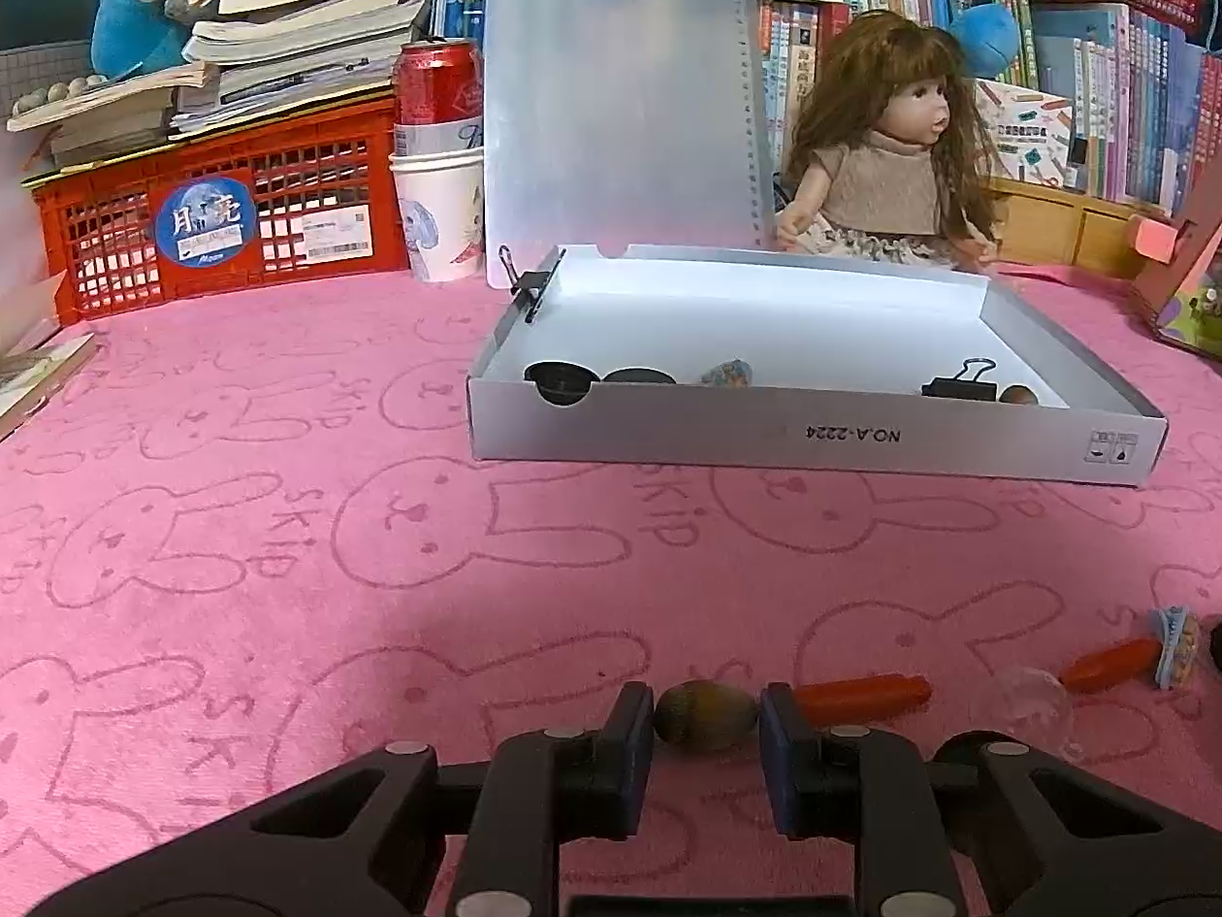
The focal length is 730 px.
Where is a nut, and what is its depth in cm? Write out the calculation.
Pixel: (703, 715)
Endpoints: (703, 755), (708, 679)
Apparent size = √((708 - 703)² + (755 - 679)²) = 76 px
True size ≈ 1.9 cm
Depth = focal length × true size / apparent size = 730 × 1.9 / 76 = 18.2 cm
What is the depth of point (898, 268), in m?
0.458
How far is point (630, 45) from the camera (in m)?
0.479
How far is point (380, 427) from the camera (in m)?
0.294
